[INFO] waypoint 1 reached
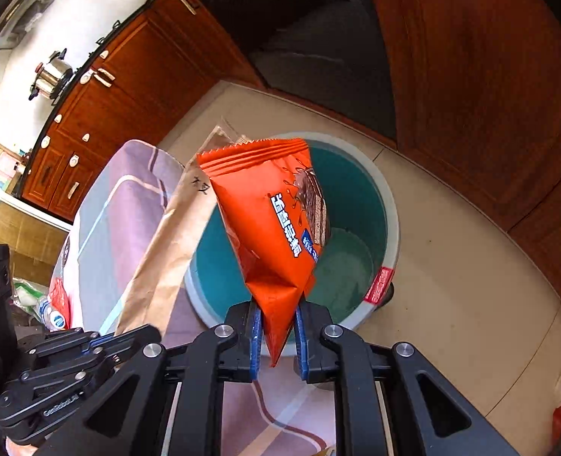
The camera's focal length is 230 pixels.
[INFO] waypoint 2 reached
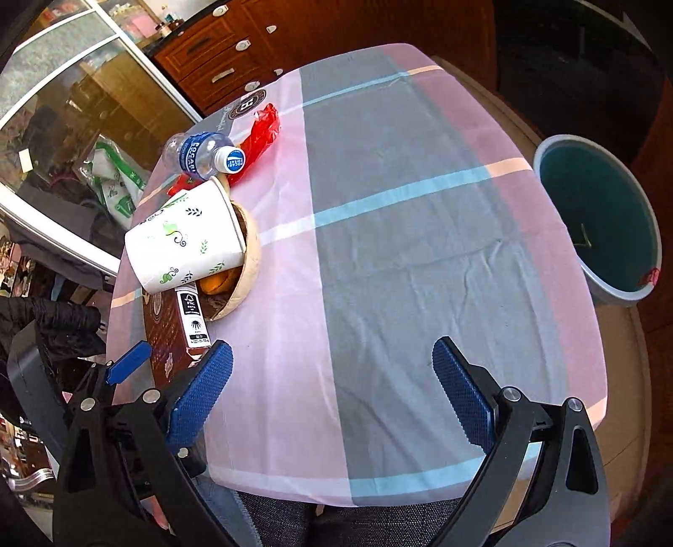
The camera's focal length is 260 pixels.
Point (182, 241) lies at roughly 142 millimetres from the camera.
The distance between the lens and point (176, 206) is 145 millimetres.
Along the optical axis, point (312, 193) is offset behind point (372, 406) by 83 millimetres.
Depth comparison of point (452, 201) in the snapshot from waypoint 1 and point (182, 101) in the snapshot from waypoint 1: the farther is point (182, 101) in the snapshot from waypoint 1.
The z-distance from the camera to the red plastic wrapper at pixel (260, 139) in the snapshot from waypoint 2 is 237 millimetres.
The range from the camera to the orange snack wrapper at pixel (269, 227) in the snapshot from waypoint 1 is 87 millimetres.
